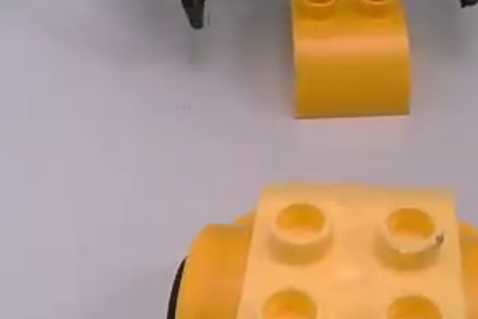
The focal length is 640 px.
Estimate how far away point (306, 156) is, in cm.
16.9
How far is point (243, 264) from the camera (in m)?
0.100
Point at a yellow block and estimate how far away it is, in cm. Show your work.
Pixel: (351, 298)
Edge pixels: (244, 280), (463, 292)
Span in the image = sqrt((463 - 244)**2 + (292 - 280)**2) = 219 px
Physical span ~ 3.1 cm
Distance from the camera = focal length * physical span / span in the image = 640 * 3.1 / 219 = 9.1 cm
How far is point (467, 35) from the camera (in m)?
0.210
